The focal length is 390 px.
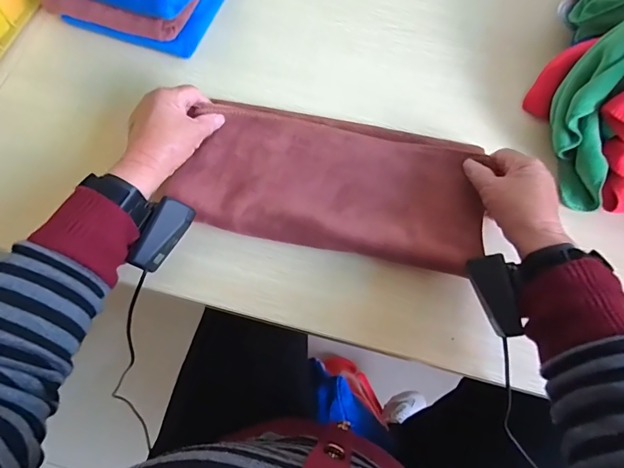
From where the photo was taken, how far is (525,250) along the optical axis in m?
0.328

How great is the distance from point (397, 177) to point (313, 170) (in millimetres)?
91

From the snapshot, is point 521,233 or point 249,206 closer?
point 521,233

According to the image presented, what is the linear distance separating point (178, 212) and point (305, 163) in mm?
146

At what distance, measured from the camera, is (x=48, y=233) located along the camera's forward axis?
0.323 metres

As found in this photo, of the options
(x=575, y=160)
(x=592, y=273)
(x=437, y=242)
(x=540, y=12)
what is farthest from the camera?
(x=540, y=12)

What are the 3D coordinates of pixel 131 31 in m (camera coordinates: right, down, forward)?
(-0.214, -0.239, 0.463)

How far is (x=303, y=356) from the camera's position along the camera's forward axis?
556 mm

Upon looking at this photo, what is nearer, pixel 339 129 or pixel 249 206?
pixel 249 206

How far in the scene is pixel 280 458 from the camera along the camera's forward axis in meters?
0.247

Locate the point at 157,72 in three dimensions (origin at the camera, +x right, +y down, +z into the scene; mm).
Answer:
(-212, -222, 541)

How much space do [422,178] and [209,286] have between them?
252 mm

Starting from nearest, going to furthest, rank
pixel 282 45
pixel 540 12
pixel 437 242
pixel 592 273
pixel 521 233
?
1. pixel 592 273
2. pixel 521 233
3. pixel 437 242
4. pixel 282 45
5. pixel 540 12

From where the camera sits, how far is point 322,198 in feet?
1.347

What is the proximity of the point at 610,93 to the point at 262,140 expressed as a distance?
1.235 feet

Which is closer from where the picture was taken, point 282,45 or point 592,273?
point 592,273

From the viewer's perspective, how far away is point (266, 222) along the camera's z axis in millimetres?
396

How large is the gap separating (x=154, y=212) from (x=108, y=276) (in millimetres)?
68

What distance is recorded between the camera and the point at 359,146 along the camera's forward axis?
441 millimetres

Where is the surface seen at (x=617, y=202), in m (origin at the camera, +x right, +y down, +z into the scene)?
(0.325, -0.034, 0.416)

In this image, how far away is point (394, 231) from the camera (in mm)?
397

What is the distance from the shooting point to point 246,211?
1.311 ft

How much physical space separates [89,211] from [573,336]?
39.0 centimetres
